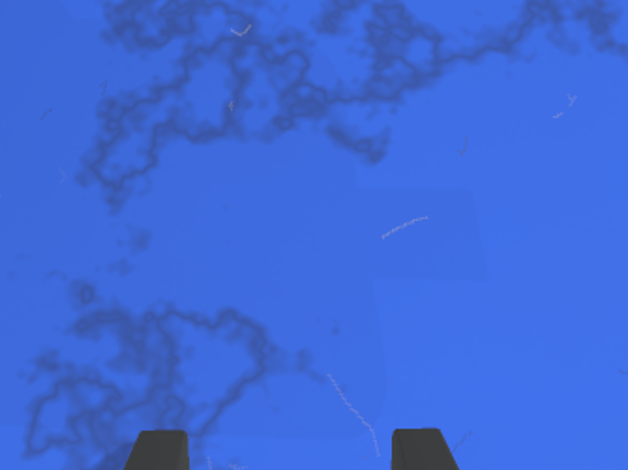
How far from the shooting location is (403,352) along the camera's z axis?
203mm

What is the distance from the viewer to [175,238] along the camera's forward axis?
21.2 centimetres

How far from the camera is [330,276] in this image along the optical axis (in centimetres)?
20.8

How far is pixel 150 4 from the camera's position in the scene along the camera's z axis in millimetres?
229

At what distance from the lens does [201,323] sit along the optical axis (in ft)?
0.678

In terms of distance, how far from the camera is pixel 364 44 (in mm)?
223

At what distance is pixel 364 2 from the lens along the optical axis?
8.90 inches

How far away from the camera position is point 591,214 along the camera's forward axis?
20.9cm

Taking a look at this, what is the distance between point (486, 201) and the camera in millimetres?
211
